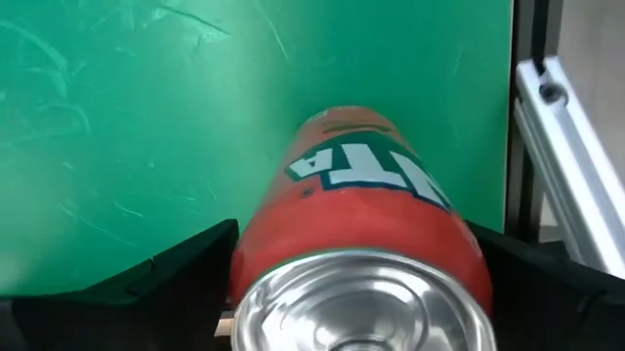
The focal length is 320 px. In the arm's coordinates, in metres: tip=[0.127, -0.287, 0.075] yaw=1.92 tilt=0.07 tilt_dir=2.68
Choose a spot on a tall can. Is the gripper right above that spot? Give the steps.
Tall can: at (358, 272)
Going straight down, the gripper lands at: (344, 233)
Offset right in the image ≈ -0.003 m
Offset up in the image ≈ 0.014 m (as if seen from straight overhead; perspective puts the point's pixel below the landing spot)
Image right, in the arm's axes = (cos(yaw), sin(yaw)) = (cos(1.92), sin(1.92)) = (-0.342, 0.940)
Image up, in the arm's axes = (-sin(yaw), cos(yaw)) = (-0.940, -0.342)
Move = offset right × image right + offset up × image up = -0.003 × (-0.342, 0.940) + 0.014 × (-0.940, -0.342) = (-0.012, -0.008) m
Goal = tip + move = (0.127, -0.287) + (-0.012, -0.008) = (0.115, -0.295) m
Distance to move = √((-0.012)² + (-0.008)²) = 0.014 m
Lined up (within 0.02 m)? 0.014 < 0.02, so yes
